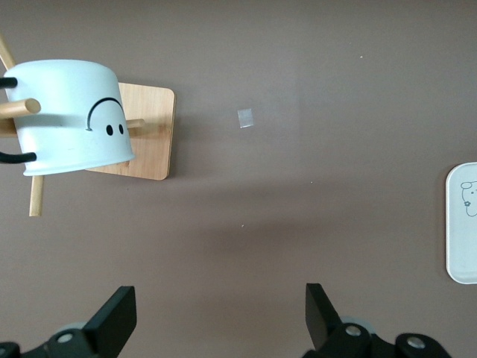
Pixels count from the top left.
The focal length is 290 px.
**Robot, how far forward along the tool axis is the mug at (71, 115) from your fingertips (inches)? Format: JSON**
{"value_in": 3.0}

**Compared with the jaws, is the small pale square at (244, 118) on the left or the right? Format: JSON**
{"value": "right"}

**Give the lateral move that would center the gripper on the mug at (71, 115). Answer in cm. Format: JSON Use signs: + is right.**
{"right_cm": -12.6}

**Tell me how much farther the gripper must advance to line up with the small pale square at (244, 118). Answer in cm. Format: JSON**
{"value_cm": 35.4}

